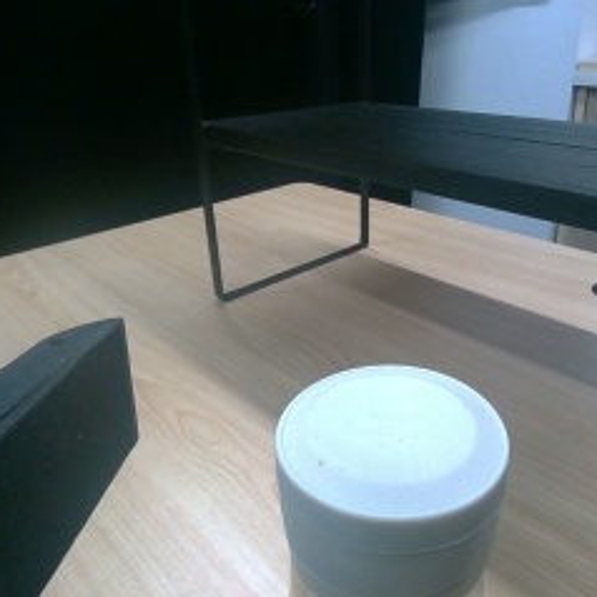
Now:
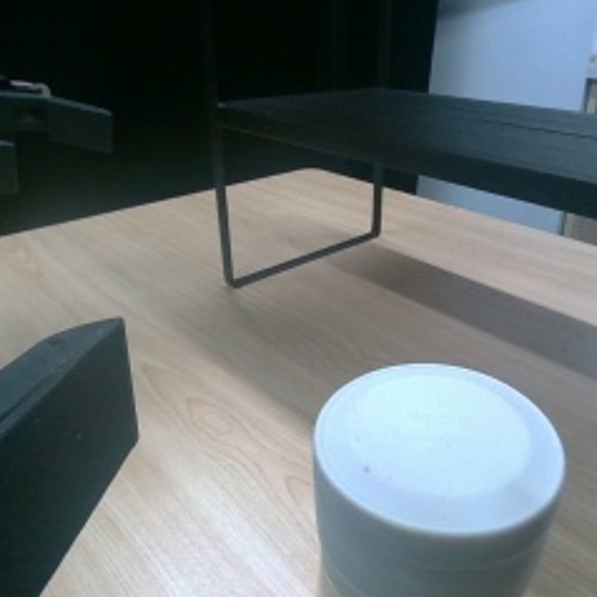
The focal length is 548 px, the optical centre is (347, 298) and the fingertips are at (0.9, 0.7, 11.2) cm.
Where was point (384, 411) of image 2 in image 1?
[341, 409]
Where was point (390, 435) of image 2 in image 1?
[345, 430]
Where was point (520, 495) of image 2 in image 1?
[464, 482]
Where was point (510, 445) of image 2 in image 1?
[458, 436]
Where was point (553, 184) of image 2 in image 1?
[520, 191]
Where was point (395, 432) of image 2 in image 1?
[350, 428]
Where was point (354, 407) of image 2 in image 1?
[314, 407]
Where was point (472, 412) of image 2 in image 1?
[424, 408]
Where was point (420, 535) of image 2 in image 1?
[366, 521]
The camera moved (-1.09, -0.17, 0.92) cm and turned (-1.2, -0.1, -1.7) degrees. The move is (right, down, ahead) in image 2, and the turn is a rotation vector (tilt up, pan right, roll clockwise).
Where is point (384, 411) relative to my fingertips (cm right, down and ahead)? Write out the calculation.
Same point in image 1: (341, 409)
Lens distortion: small
Corrected for the turn = (341, 409) rotated by (1.2, 0.1, 1.7) degrees = (339, 397)
Disparity in x = 339 - 384 = -45 px
Pixels from centre = 339 - 347 = -8 px
Depth = (focal length * move right - pixels from centre * move ahead) / disparity = (548 * (-1.09) - (-8) * 0.92) / (-45) = (-597.32 - (-7.36)) / (-45) = -589.96 / (-45) = 13.1 cm
Right of the camera = (x - centre x) * depth / focal length = (384 - 347) * 13.1 / 548 = 0.9 cm
Down from the camera = (y - centre y) * depth / focal length = (411 - 298) * 13.1 / 548 = 2.7 cm
Offset = (right, down, depth) - fingertips = (0.9, 2.7, 13.1) - (0.9, 0.7, 11.2) = (0.0, 2.0, 1.9) cm
If I closed now, would that point be between the fingertips? no
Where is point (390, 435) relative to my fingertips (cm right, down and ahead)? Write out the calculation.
Same point in image 1: (345, 430)
Lens distortion: small
Corrected for the turn = (345, 430) rotated by (1.2, 0.1, 1.7) degrees = (342, 418)
Disparity in x = 342 - 390 = -48 px
Pixels from centre = 342 - 347 = -5 px
Depth = (focal length * move right - pixels from centre * move ahead) / disparity = (548 * (-1.09) - (-5) * 0.92) / (-48) = (-597.32 - (-4.6)) / (-48) = -592.72 / (-48) = 12.3 cm
Right of the camera = (x - centre x) * depth / focal length = (390 - 347) * 12.3 / 548 = 1.0 cm
Down from the camera = (y - centre y) * depth / focal length = (435 - 298) * 12.3 / 548 = 3.1 cm
Offset = (right, down, depth) - fingertips = (1.0, 3.1, 12.3) - (0.9, 0.7, 11.2) = (0.1, 2.4, 1.1) cm
If I closed now, would that point be between the fingertips? no
